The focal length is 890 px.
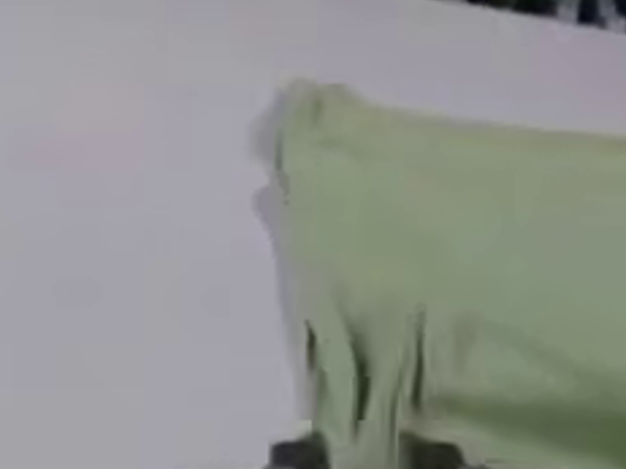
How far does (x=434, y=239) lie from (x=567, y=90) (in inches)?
8.52

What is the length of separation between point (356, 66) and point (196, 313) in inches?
9.81

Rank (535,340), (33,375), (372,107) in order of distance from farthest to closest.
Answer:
(372,107) → (535,340) → (33,375)

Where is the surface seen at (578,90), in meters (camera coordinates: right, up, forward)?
(0.175, 0.094, 0.583)

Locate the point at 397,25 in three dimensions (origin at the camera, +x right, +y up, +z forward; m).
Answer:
(0.058, 0.144, 0.614)

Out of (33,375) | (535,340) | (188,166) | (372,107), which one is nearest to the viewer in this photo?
(33,375)

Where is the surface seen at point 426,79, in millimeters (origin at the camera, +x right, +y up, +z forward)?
(71, 97, 558)

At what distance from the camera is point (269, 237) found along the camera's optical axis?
0.407 m

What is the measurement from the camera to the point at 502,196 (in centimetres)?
45.8

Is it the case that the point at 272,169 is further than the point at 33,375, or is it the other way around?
the point at 272,169

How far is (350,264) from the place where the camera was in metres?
0.395

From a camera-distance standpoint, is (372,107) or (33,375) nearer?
(33,375)

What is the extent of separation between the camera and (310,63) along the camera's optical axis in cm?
54.9

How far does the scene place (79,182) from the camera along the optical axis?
41.6cm

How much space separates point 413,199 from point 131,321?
16.0 cm

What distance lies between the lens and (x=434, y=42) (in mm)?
605

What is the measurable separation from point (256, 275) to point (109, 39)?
222mm

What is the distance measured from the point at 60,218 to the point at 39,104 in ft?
0.319

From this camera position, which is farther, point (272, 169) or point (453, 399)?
point (272, 169)

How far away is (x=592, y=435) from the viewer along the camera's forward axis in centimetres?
34.3

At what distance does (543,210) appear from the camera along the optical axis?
0.456m

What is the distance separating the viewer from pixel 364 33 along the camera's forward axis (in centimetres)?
59.8

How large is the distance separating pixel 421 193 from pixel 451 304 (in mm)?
83
